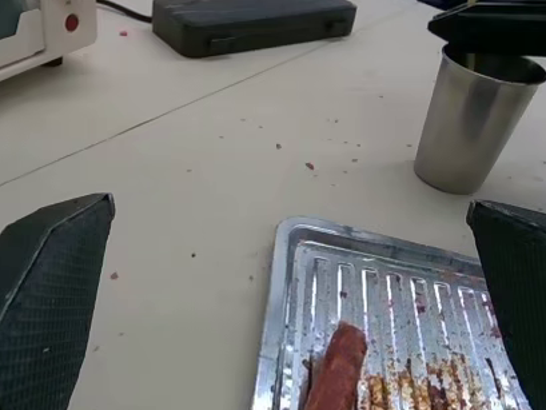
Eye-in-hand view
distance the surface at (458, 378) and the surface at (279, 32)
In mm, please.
361 millimetres.
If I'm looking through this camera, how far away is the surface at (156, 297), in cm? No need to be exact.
24 centimetres.
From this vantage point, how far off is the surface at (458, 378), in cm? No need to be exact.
23 centimetres.
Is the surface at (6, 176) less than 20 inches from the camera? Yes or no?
Yes.
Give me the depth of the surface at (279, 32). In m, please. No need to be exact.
0.49 metres.
